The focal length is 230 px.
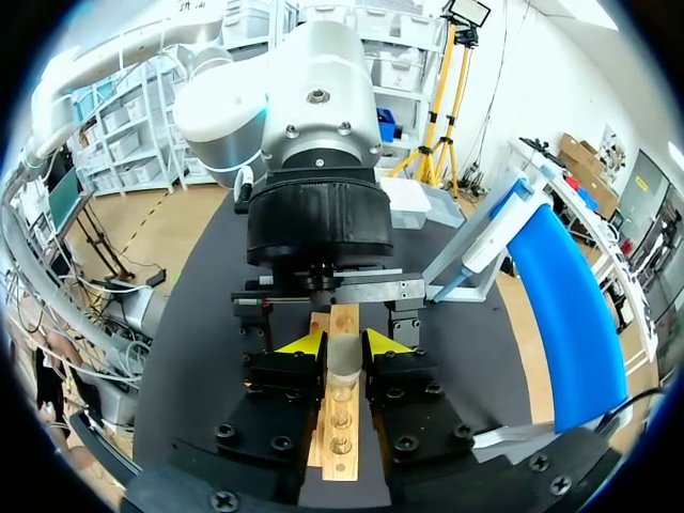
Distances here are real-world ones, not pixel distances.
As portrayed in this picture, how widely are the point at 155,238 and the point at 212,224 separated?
164.3 centimetres

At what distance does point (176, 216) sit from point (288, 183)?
224.3 cm

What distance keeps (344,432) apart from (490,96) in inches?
104.86

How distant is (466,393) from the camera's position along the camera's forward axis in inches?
10.48

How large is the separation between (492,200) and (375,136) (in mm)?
184

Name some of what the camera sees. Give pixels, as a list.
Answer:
- stopper (344, 356)

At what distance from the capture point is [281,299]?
146 mm

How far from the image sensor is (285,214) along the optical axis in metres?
0.07

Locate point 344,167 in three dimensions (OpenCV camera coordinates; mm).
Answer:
(-1, -48, 127)

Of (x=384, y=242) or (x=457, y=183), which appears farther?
(x=457, y=183)

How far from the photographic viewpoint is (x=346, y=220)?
7.7cm

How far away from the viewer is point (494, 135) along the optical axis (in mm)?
1870

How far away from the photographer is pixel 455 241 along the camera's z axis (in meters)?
0.30

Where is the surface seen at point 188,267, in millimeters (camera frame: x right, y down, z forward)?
(-342, 40, 401)

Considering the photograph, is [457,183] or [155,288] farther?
[457,183]

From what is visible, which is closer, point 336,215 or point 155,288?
point 336,215

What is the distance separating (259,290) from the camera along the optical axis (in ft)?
0.49

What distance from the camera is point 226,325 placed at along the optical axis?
32.9cm
